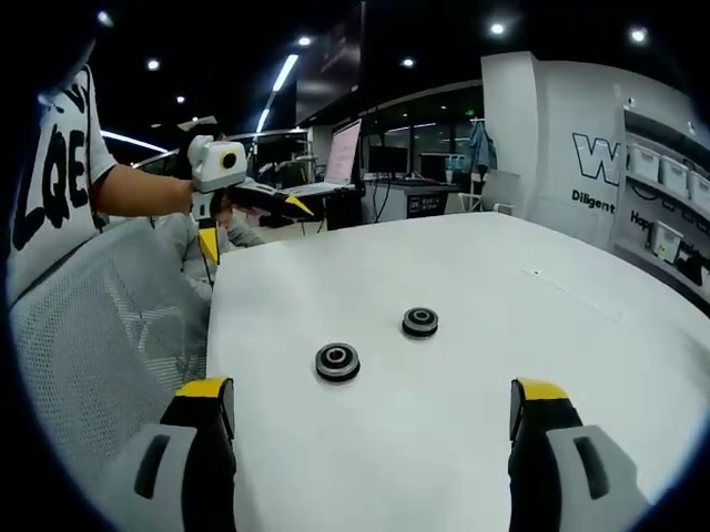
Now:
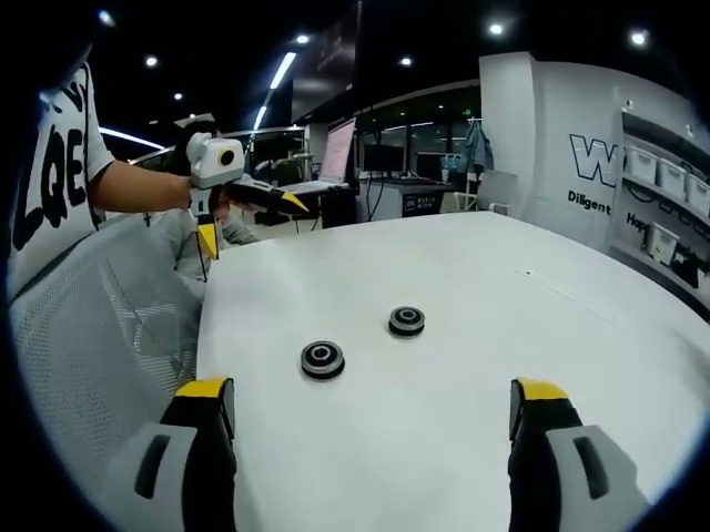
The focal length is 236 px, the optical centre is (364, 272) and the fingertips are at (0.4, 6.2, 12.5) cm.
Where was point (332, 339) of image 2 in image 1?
[347, 341]
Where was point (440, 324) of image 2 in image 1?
[453, 325]
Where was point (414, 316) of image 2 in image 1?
[427, 317]
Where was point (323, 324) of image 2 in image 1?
[332, 325]
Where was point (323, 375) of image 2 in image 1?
[337, 378]
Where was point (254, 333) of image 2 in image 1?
[263, 335]
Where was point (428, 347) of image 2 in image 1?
[442, 348]
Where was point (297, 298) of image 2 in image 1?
[307, 300]
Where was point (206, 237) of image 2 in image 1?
[207, 242]
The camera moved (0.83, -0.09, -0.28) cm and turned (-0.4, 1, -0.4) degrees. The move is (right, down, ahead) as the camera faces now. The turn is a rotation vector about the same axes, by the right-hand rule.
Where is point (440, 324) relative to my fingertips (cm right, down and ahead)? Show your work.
Match in image 1: (453, 325)
Lens distortion: small
With the camera's turn undone = (453, 325) rotated by (0.4, -1, 0.4) degrees = (448, 324)
Parallax in x = 448 - 440 = 8 px, too small to triangulate
Depth ≈ 28.2 cm
Right of the camera ≈ 9.7 cm
Down from the camera ≈ 6.5 cm
Offset = (right, down, depth) - fingertips = (9.7, 6.5, 28.2) - (0.4, 6.2, 12.5) = (9.3, 0.3, 15.7) cm
Between the fingers? no
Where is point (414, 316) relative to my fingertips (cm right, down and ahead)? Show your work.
Match in image 1: (427, 317)
Lens distortion: small
With the camera's turn undone = (427, 317) rotated by (0.4, -1, 0.4) degrees = (422, 316)
Parallax in x = 422 - 414 = 8 px, too small to triangulate
Depth ≈ 26.7 cm
Right of the camera ≈ 5.8 cm
Down from the camera ≈ 5.1 cm
Offset = (right, down, depth) - fingertips = (5.8, 5.1, 26.7) - (0.4, 6.2, 12.5) = (5.4, -1.1, 14.2) cm
Between the fingers? no
